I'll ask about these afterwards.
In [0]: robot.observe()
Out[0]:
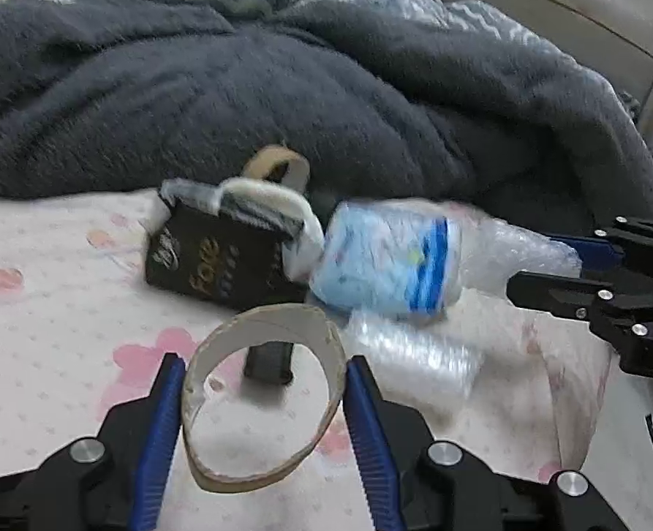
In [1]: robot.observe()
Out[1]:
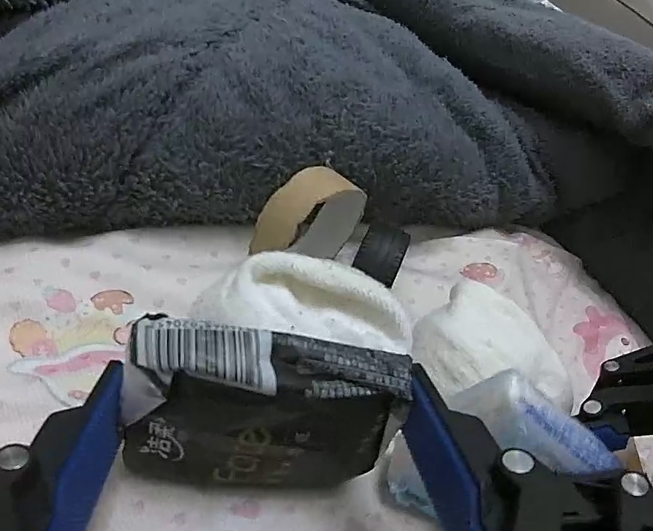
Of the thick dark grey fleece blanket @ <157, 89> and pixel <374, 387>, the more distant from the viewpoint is the thick dark grey fleece blanket @ <157, 89>.
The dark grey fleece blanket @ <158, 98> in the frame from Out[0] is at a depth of 266 millimetres.
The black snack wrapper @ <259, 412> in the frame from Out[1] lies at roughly 94 millimetres from the camera.
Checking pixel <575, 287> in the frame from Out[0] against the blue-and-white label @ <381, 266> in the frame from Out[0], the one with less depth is pixel <575, 287> in the frame from Out[0].
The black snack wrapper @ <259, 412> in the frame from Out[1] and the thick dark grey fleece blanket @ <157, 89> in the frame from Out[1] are 133 millimetres apart.
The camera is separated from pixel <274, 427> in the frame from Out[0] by 176 millimetres.
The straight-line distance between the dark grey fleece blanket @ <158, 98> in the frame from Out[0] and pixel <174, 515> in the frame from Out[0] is 245 millimetres.
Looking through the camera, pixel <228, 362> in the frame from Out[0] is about 193 millimetres away.
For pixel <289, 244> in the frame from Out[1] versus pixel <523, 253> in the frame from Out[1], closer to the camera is pixel <289, 244> in the frame from Out[1].
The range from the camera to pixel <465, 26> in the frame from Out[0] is 1315 millimetres.
